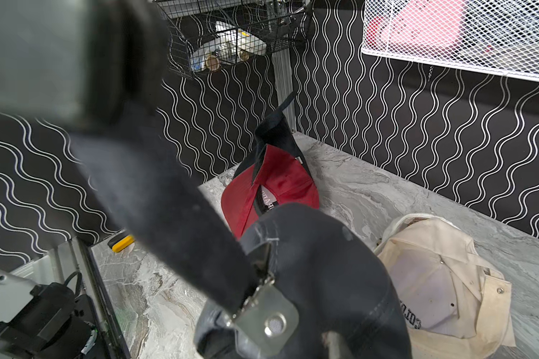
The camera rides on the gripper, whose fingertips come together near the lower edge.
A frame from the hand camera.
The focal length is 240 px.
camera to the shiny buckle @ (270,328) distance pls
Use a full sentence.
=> The camera sees the shiny buckle @ (270,328) at a depth of 7.4 cm.
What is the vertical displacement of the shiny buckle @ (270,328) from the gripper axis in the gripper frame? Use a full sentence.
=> In the wrist view, the vertical jog that puts the tool tip in line with the shiny buckle @ (270,328) is 2.5 cm up.
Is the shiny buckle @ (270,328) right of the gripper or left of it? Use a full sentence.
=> From the hand's current position, the shiny buckle @ (270,328) is to the left.
